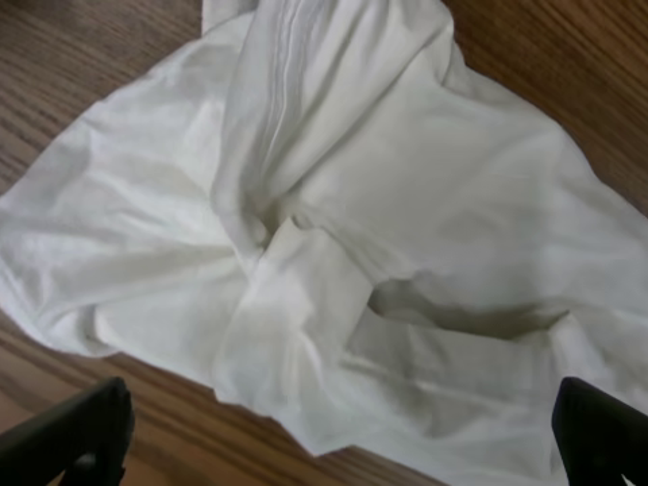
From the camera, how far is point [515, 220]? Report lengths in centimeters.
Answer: ~15.3cm
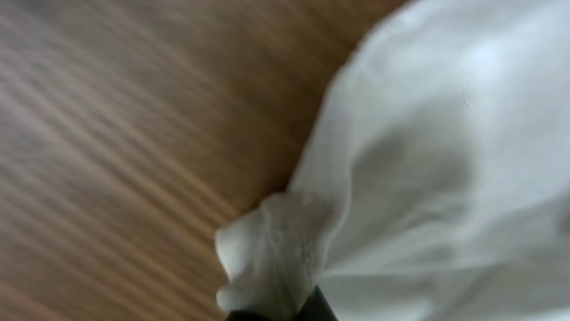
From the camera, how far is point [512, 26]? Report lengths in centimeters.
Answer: ~8.2cm
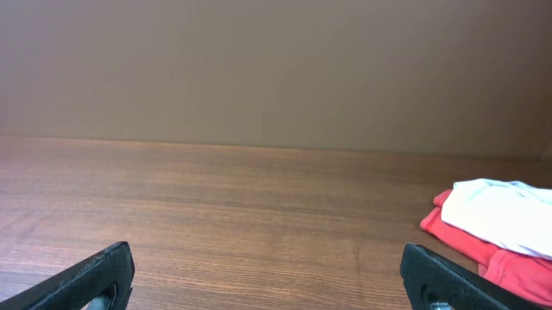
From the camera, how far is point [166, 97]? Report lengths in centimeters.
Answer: ~61.1cm
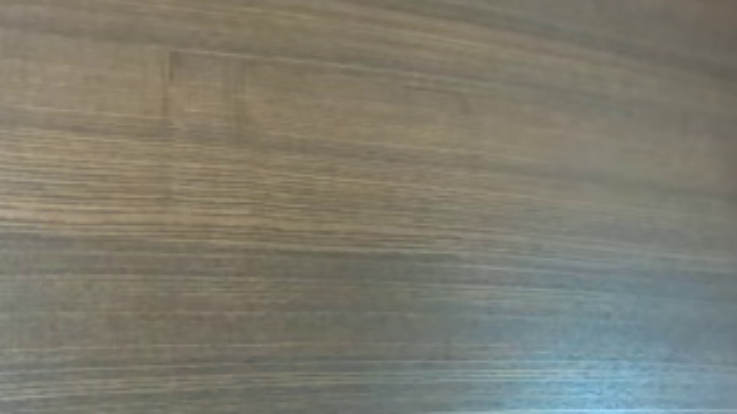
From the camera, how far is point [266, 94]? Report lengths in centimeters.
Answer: ~38.6cm
